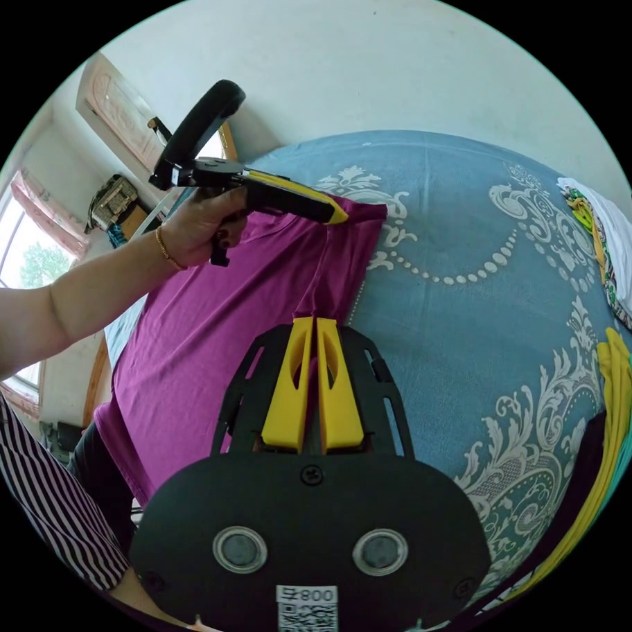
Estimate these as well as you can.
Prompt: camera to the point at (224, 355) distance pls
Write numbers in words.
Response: Twenty-five centimetres.

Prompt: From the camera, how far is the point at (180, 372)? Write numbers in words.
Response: Twenty-seven centimetres.

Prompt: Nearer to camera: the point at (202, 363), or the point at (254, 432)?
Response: The point at (254, 432).

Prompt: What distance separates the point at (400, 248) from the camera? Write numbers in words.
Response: Twenty-three centimetres.

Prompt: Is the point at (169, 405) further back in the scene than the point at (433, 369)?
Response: Yes.

